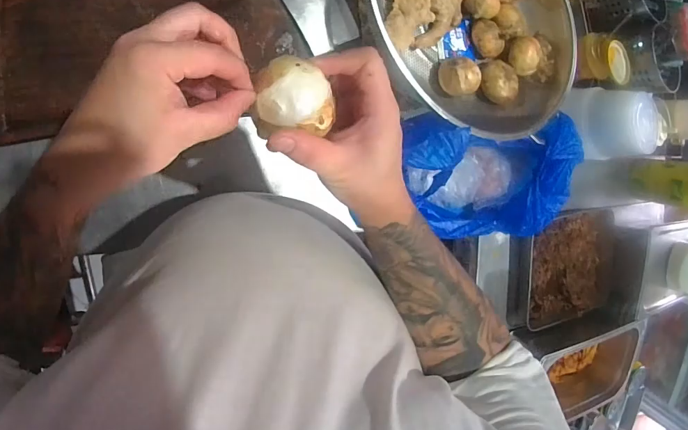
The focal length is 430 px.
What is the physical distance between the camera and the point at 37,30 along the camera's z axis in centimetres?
40.5

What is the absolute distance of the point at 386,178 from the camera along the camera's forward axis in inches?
12.19

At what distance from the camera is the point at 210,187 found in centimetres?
55.5

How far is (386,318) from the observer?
1.079ft

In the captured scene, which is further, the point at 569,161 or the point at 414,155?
the point at 569,161

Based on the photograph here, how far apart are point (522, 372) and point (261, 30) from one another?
0.49m

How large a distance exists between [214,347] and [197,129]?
0.13m

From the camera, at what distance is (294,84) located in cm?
25.9

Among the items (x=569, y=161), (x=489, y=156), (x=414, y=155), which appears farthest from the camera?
(x=489, y=156)

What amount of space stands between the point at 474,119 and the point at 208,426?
54.4cm

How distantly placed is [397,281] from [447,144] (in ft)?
0.63

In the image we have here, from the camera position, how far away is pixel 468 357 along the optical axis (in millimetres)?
368

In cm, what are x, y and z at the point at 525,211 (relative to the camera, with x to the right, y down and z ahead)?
(26.8, -0.6, 58.2)

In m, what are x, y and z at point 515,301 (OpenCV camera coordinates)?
(0.330, 0.153, 0.745)

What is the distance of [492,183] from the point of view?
0.61 m

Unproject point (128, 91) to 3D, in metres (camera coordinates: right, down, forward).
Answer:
(-0.111, -0.068, 0.200)

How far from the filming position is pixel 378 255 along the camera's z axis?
1.167 ft

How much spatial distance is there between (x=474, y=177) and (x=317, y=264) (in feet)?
1.15

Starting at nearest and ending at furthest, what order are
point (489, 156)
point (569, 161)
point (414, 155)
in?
point (414, 155) → point (569, 161) → point (489, 156)

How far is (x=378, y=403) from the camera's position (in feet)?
0.80

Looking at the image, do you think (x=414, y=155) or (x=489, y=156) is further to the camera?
(x=489, y=156)

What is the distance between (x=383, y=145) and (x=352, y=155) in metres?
0.03
